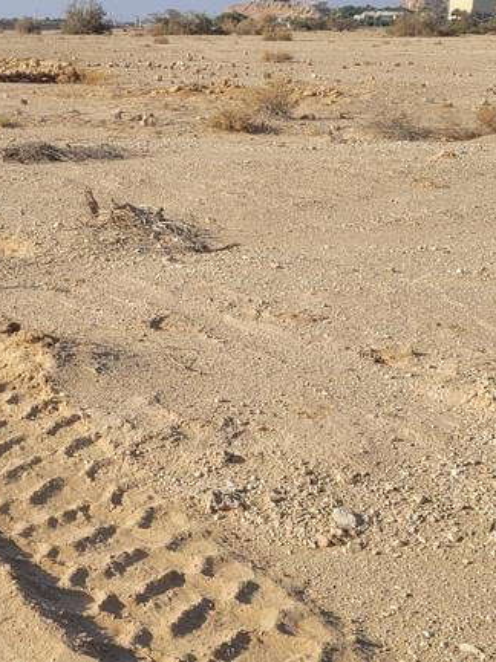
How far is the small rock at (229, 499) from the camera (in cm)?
543.8
